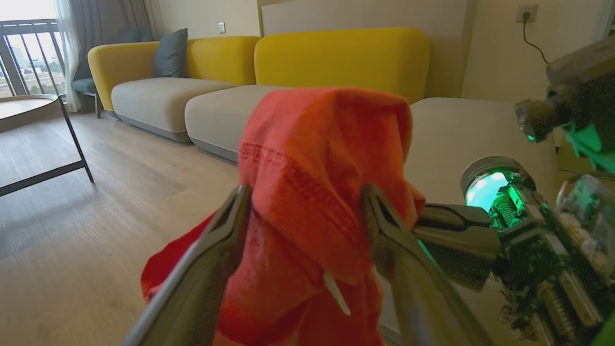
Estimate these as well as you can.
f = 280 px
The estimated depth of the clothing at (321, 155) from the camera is 0.10 m.
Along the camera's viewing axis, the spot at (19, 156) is 1.76 m out.
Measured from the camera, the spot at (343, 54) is 1.45 m away.
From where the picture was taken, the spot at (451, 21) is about 1.29 m away.
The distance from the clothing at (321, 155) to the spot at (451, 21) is 1.56 m.
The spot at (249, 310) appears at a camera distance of 0.12 m.
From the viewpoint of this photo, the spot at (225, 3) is 2.32 m away.
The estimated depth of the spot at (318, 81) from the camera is 1.60 m.
